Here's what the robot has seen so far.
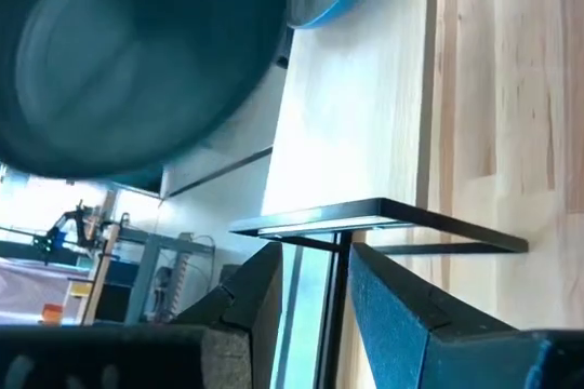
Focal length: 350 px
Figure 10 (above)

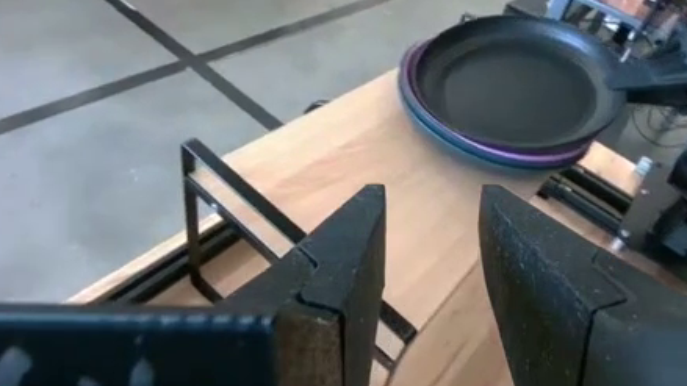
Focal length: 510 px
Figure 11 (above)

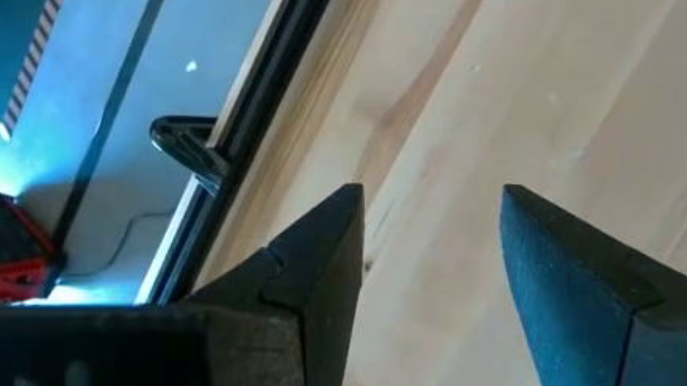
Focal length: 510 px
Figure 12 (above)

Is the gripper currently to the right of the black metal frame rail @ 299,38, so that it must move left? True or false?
True.
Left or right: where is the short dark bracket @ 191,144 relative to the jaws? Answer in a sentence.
Compared with the jaws, the short dark bracket @ 191,144 is off to the left.
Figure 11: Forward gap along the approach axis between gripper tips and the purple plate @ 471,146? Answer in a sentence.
Along where the gripper points, the separation between its tips and the purple plate @ 471,146 is 30.3 centimeters.
